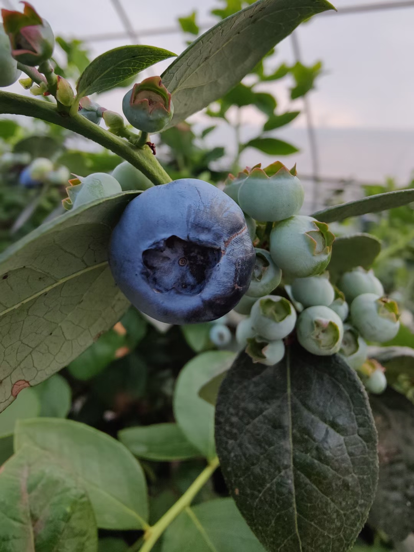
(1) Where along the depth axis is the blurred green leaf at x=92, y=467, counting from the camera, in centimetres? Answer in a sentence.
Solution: The blurred green leaf at x=92, y=467 appears at a camera distance of 15.1 cm.
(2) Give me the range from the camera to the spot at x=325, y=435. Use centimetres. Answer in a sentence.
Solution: Measured from the camera, the spot at x=325, y=435 is 11.3 cm away.
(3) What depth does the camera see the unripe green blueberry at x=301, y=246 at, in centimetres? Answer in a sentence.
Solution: The unripe green blueberry at x=301, y=246 lies at roughly 9.9 cm from the camera.
